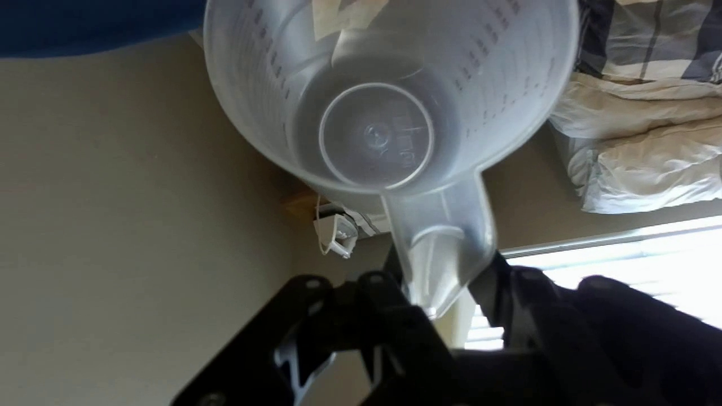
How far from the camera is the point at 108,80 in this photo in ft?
3.343

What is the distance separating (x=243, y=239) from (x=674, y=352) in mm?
1460

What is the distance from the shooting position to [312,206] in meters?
1.480

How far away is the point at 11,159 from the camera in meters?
0.814

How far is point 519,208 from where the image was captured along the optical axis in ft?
6.031

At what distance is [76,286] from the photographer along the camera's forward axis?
0.894 m

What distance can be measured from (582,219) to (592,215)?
0.131 ft

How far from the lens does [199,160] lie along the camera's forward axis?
4.228 feet

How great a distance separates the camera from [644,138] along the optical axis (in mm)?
1118

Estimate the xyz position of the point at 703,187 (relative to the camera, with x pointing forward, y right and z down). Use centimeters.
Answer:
(128.3, 105.2, -5.8)

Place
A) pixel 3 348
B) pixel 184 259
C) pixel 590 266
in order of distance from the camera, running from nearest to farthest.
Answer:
pixel 3 348 → pixel 184 259 → pixel 590 266

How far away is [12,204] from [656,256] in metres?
2.024

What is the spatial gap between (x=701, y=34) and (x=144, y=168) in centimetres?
131.1

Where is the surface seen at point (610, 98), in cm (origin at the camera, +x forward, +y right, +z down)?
(105.8, 62.9, -27.6)

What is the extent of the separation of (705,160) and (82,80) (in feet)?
5.312

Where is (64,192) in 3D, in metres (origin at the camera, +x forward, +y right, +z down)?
(0.892, -0.646, -0.031)

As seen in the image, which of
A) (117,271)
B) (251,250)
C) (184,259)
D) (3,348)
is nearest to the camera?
(3,348)

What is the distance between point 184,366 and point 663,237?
1778 mm

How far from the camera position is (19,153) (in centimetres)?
82.6

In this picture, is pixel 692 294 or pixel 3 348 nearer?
pixel 3 348

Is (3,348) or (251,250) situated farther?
(251,250)

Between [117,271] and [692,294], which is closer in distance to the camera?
[117,271]

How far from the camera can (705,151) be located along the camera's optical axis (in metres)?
1.110
